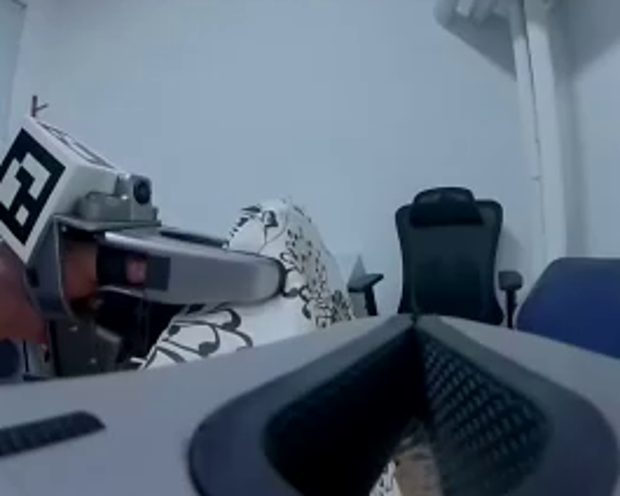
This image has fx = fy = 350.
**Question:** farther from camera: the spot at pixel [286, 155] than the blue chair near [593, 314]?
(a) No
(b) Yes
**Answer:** (b) Yes

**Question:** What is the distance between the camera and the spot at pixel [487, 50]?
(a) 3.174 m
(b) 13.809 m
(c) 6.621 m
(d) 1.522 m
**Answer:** (d) 1.522 m

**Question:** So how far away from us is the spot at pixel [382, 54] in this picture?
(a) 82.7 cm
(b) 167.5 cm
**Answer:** (b) 167.5 cm

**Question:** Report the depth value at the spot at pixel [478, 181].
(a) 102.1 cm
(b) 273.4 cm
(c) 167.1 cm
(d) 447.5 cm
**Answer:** (c) 167.1 cm

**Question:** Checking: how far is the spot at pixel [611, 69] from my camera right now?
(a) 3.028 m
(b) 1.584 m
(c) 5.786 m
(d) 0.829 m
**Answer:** (d) 0.829 m

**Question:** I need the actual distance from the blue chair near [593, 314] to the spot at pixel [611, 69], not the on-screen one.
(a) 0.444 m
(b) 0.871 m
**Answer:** (b) 0.871 m

